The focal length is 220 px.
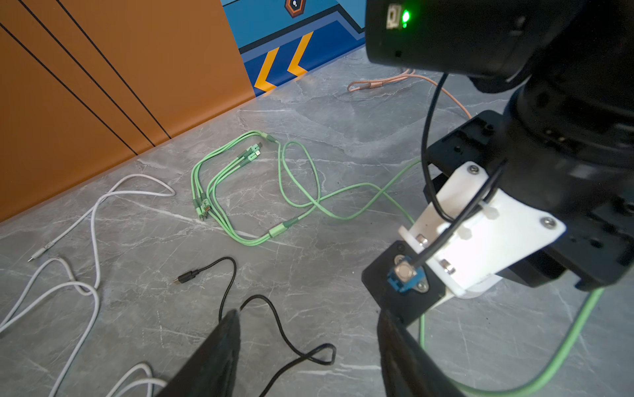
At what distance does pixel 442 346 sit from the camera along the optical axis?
0.202 m

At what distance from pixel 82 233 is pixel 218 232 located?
9.15 inches

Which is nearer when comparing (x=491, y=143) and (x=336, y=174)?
(x=491, y=143)

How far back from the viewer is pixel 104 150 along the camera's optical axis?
0.430 meters

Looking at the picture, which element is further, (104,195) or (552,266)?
(104,195)

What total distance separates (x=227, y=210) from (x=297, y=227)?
0.111 meters

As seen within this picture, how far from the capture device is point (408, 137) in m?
0.345

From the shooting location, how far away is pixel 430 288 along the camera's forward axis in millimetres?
116

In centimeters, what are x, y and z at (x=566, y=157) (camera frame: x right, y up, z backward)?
(11.1, 1.5, -9.6)

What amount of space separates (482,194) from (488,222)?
1.5 cm

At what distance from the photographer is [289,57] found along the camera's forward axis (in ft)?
1.607

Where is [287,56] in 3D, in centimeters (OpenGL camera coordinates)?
(-5.0, 28.1, -48.5)

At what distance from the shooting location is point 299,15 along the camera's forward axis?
0.446 metres

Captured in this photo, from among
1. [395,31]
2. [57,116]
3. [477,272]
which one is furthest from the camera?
[57,116]

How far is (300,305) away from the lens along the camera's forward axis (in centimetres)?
24.0

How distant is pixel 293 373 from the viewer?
21.0 centimetres

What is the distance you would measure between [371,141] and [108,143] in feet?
1.609

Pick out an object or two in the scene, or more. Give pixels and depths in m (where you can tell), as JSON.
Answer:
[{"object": "tabletop", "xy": [342, 113], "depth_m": 0.400}, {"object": "black cable", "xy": [187, 275]}]
